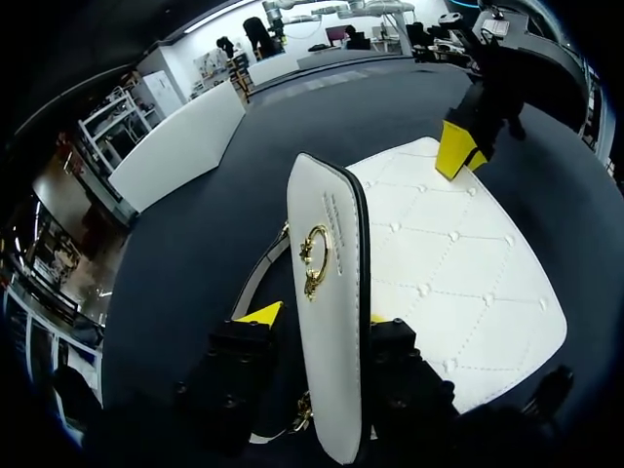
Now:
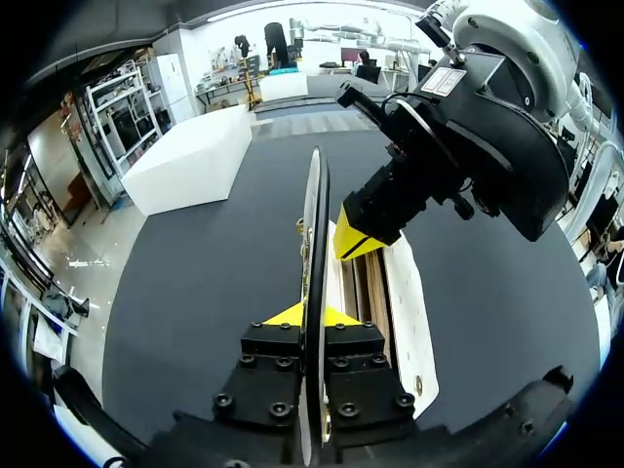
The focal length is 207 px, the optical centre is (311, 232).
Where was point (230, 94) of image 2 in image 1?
hidden
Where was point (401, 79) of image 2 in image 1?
[392, 47]
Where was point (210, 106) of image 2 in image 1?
hidden
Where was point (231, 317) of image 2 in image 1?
[218, 298]
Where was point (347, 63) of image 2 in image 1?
[336, 42]
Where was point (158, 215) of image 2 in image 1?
[151, 207]
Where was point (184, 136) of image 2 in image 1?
[168, 120]
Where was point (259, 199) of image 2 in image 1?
[254, 156]
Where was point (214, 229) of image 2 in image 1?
[203, 199]
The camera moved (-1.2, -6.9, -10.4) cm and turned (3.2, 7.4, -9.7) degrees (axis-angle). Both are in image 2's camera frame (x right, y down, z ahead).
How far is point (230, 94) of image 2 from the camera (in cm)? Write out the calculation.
Same point in image 1: hidden, so can't triangulate
Depth ≈ 390.9 cm
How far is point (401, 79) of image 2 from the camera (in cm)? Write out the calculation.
Same point in image 1: (392, 47)
Lens distortion: too large to triangulate
Depth ≈ 322.0 cm
